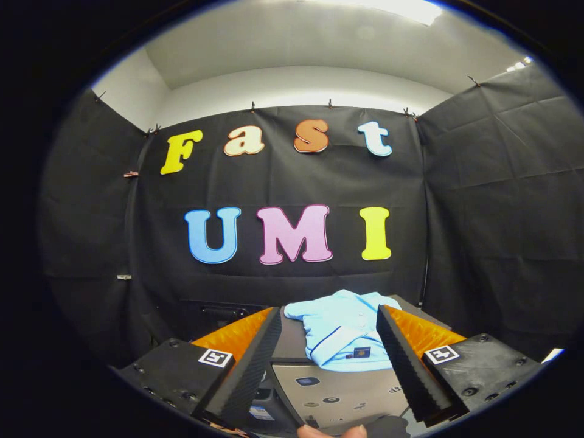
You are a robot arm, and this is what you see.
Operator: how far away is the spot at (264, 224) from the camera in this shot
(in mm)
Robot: 1002 millimetres
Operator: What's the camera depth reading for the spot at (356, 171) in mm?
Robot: 1027 millimetres
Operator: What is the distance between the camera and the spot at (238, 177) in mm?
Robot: 1062 millimetres
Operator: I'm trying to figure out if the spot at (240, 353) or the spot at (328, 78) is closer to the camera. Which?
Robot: the spot at (240, 353)
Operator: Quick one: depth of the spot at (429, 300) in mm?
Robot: 834 millimetres
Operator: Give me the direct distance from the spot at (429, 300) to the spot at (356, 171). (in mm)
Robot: 949 millimetres
